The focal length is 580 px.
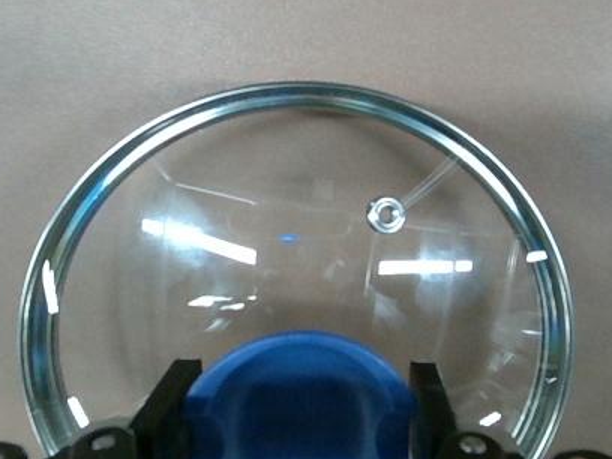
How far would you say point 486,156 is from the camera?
189mm

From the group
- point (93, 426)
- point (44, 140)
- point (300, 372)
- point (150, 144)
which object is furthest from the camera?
point (44, 140)

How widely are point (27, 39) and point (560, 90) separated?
0.190 meters

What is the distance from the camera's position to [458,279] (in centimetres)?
21.0

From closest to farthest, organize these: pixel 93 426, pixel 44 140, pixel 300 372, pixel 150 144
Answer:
1. pixel 93 426
2. pixel 300 372
3. pixel 150 144
4. pixel 44 140

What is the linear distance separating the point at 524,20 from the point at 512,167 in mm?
52

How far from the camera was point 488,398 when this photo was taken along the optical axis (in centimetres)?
21.7

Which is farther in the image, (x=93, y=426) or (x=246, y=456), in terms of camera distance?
(x=246, y=456)

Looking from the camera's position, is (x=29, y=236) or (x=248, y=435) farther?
(x=29, y=236)

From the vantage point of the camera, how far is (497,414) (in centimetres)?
21.7

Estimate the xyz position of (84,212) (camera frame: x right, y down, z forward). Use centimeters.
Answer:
(-7.3, -0.6, 19.7)

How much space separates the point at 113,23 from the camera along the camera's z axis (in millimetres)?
204

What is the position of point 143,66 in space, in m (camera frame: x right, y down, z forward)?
(-0.058, -0.058, 0.206)

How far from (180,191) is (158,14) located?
0.205 ft

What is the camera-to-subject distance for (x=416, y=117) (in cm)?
18.7

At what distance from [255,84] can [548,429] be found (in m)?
0.155

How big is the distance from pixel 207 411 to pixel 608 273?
0.156 m

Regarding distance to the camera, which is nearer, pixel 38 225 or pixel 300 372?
pixel 300 372

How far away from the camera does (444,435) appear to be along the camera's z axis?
123 millimetres

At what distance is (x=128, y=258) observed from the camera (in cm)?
21.8

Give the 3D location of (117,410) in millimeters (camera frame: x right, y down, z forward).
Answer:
(-72, 69, 233)

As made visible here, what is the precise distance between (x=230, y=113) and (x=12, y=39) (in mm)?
85

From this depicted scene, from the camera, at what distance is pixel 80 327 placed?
227 millimetres
